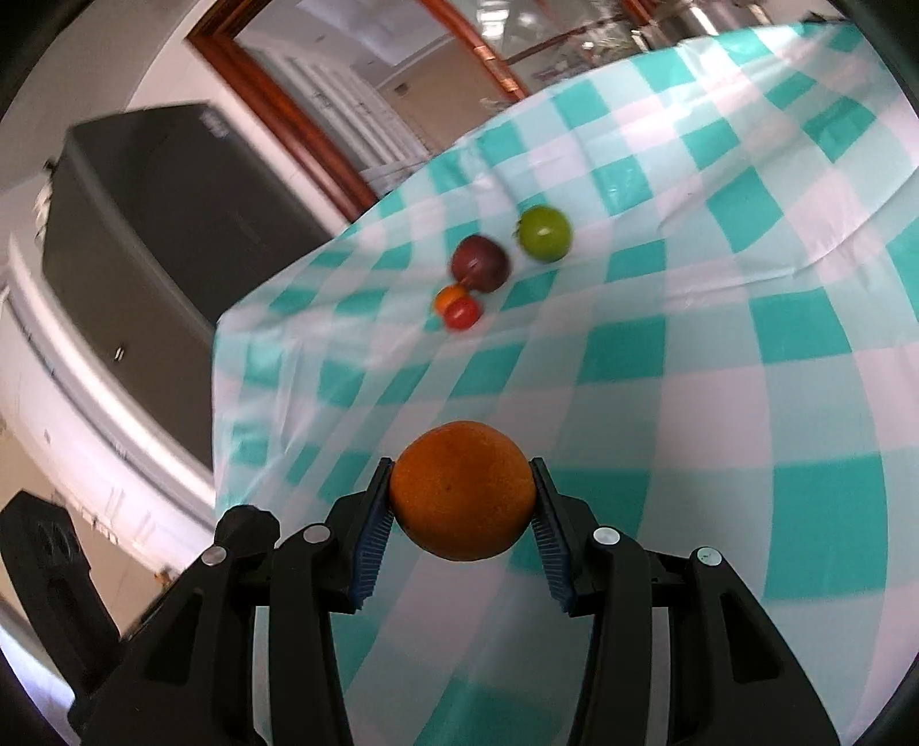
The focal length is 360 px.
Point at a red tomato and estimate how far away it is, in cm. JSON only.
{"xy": [464, 311], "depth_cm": 34.3}
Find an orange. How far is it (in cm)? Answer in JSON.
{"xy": [460, 488], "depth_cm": 9.1}
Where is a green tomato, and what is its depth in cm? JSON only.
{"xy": [544, 229], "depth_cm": 32.0}
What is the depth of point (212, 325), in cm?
69.4
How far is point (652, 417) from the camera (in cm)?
15.5
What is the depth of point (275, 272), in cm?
95.3
